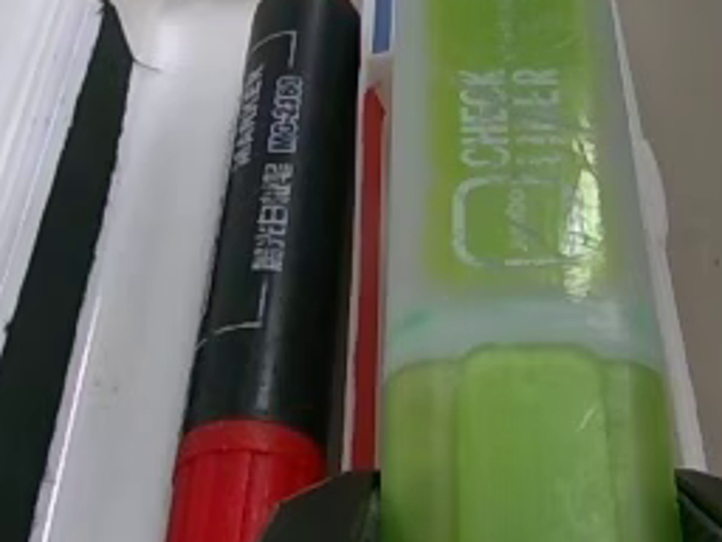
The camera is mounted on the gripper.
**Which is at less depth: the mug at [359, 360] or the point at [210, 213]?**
no mug in this image

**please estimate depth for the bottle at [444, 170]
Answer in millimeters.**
no bottle visible

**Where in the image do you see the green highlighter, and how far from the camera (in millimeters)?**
[517, 323], 102 millimeters

